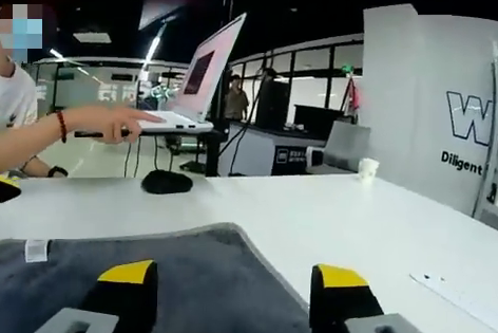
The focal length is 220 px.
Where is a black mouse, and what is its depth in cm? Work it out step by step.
Position in the image: (166, 181)
Endpoints: (141, 181), (192, 181)
Span in the image = 192 - 141 = 51 px
Physical span ≈ 10.2 cm
Depth = focal length × physical span / span in the image = 220 × 10.2 / 51 = 44.0 cm
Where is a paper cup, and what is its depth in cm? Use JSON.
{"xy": [366, 169], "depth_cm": 66.1}
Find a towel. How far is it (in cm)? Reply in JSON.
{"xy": [194, 308], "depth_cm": 16.3}
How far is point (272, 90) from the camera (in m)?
2.569
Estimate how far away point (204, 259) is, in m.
0.231
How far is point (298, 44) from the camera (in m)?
3.944
